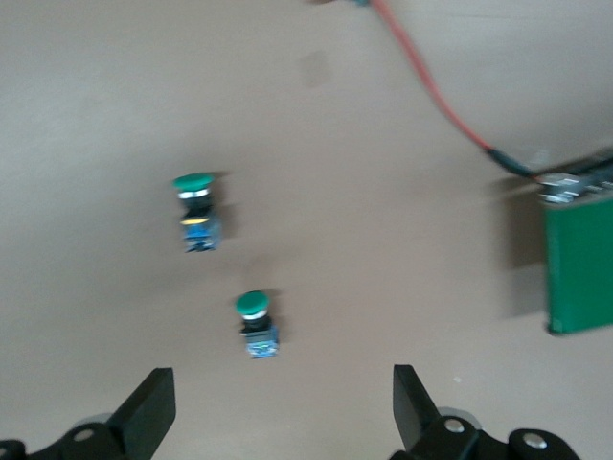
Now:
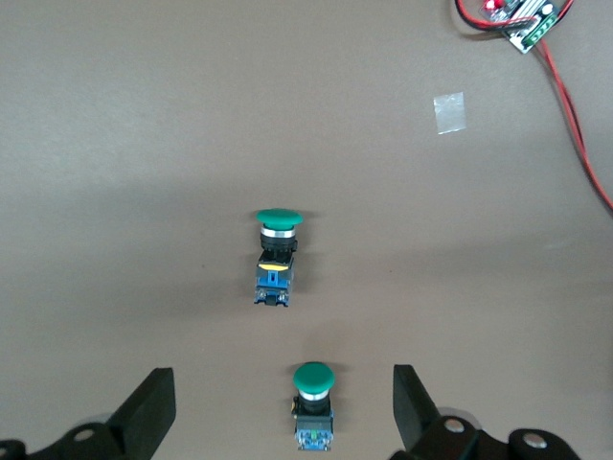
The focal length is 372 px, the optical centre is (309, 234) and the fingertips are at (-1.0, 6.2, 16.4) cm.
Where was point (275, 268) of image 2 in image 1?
[196, 221]
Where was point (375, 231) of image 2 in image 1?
[277, 178]
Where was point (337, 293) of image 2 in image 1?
[257, 234]
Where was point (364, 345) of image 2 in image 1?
[289, 272]
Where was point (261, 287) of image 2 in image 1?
[189, 239]
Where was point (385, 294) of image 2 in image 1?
[297, 229]
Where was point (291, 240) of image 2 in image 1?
[206, 197]
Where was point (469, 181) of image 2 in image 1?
[346, 124]
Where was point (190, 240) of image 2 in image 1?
[128, 211]
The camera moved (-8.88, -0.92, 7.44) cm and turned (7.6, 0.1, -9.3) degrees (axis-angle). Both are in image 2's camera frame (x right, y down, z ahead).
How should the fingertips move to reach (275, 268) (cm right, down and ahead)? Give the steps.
Same point in image 1: (196, 221)
Lens distortion: small
Without the rotation = (196, 221) rotated by (-7.6, -0.1, 9.3) degrees = (195, 252)
Shift in x = 195 − 275 = -80 px
Pixels from centre = 195 − 309 = -114 px
Depth = (focal length × move right − pixels from centre × move ahead) / shift = (372 × (-8.88) − (-114) × 7.44) / (-80) = (-3303.36 − (-848.16)) / (-80) = -2455.2 / (-80) = 30.7 cm
Right of the camera = (x − centre x) × depth / focal length = (275 − 309) × 30.7 / 372 = -2.8 cm
Down from the camera = (y − centre y) × depth / focal length = (268 − 234) × 30.7 / 372 = 2.8 cm
Offset = (right, down, depth) − fingertips = (-2.8, 2.8, 30.7) − (-1.0, 6.2, 16.4) = (-1.8, -3.4, 14.3) cm
Between the fingers? no
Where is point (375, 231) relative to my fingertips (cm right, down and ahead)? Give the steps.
Same point in image 1: (277, 178)
Lens distortion: small
Without the rotation = (277, 178) rotated by (-7.6, -0.1, 9.3) degrees = (282, 223)
Shift in x = 282 − 375 = -93 px
Pixels from centre = 282 − 309 = -27 px
Depth = (focal length × move right − pixels from centre × move ahead) / shift = (372 × (-8.88) − (-27) × 7.44) / (-93) = (-3303.36 − (-200.88)) / (-93) = -3102.48 / (-93) = 33.4 cm
Right of the camera = (x − centre x) × depth / focal length = (375 − 309) × 33.4 / 372 = 5.9 cm
Down from the camera = (y − centre y) × depth / focal length = (231 − 234) × 33.4 / 372 = -0.3 cm
Offset = (right, down, depth) − fingertips = (5.9, -0.3, 33.4) − (-1.0, 6.2, 16.4) = (6.9, -6.5, 17.0) cm
Between the fingers? no
